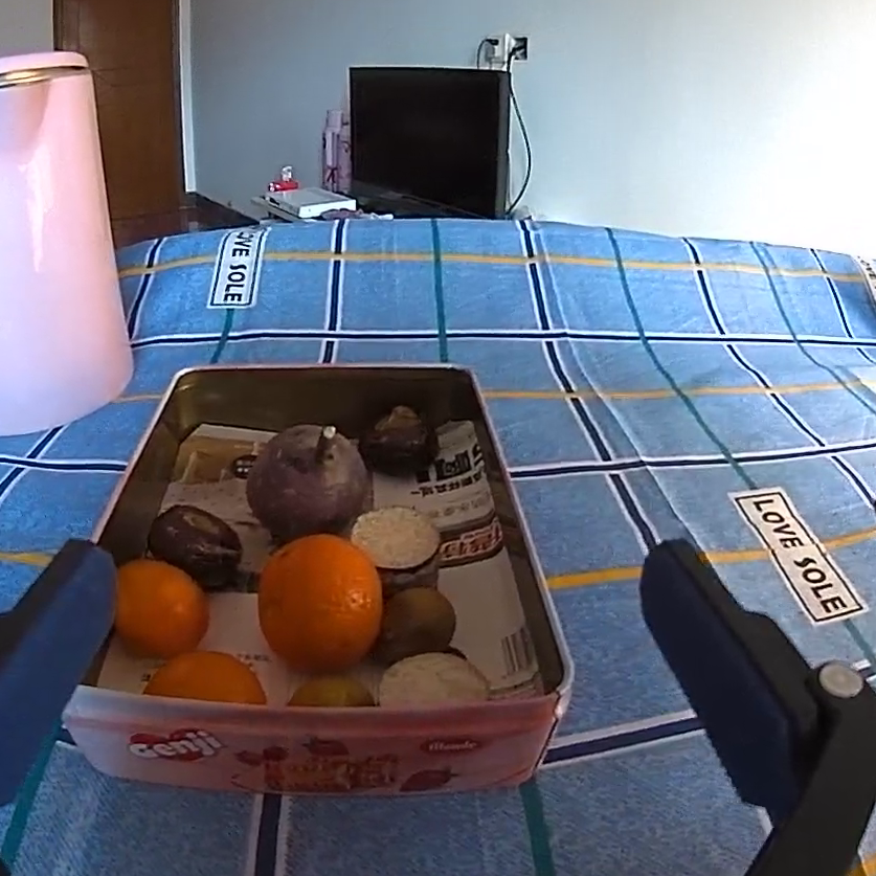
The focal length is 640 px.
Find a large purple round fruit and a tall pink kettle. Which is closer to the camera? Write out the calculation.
Large purple round fruit: pixel (308, 481), depth ≈ 24.7 cm
Tall pink kettle: pixel (10, 244), depth ≈ 30.5 cm
Depths: 24.7 < 30.5
Answer: large purple round fruit
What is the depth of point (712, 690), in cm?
7.6
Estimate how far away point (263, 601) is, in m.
0.20
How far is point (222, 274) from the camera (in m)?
0.49
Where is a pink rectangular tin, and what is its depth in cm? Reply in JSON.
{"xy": [326, 750], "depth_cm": 14.9}
